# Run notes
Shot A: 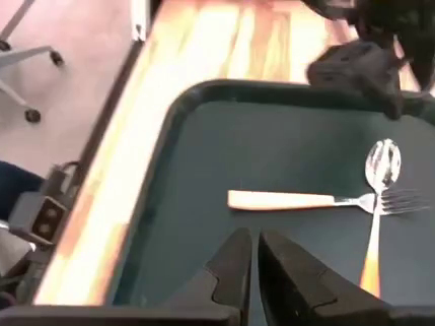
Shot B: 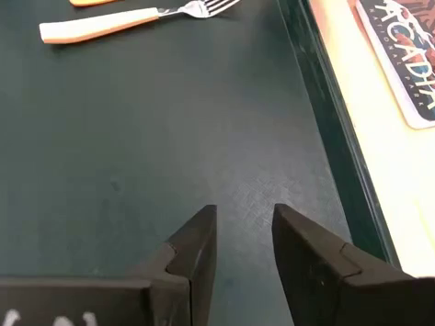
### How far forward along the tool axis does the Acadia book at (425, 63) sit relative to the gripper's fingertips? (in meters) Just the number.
0.22

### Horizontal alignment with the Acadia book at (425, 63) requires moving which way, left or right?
right

